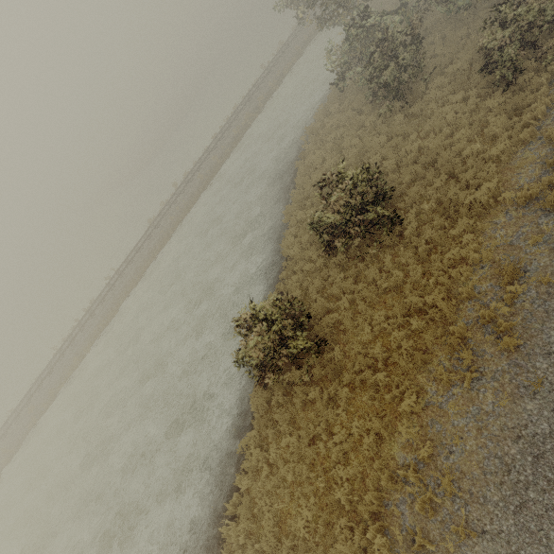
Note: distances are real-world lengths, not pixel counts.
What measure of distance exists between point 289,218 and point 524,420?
1290 centimetres

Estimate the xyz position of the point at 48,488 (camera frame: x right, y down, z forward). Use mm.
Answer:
(-13816, 12788, 18008)

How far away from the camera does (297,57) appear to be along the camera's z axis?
108 feet

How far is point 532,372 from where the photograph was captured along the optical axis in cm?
675

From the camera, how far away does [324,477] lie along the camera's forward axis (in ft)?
27.3

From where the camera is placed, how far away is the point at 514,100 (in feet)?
35.9

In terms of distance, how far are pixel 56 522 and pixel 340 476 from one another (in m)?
17.1

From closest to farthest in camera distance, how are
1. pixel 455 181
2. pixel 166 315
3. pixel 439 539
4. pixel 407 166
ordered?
1. pixel 439 539
2. pixel 455 181
3. pixel 407 166
4. pixel 166 315

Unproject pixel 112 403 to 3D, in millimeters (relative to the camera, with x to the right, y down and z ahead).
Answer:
(-10241, 7839, 18590)

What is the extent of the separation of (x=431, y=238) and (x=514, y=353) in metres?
4.55

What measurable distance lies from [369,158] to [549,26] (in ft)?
23.7

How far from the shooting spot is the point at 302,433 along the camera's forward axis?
8929 millimetres

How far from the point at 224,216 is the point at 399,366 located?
17549 mm

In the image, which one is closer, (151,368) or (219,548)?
(219,548)

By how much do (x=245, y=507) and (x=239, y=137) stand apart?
2985cm

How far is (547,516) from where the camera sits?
549 centimetres

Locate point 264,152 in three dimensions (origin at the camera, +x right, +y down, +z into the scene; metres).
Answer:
(-1.04, -10.04, 24.70)

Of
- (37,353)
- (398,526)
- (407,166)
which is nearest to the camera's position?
(398,526)

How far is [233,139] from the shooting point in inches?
1197

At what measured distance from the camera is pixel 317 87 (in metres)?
25.2

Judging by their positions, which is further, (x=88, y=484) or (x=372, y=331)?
(x=88, y=484)

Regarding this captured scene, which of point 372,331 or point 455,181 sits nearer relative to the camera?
point 372,331
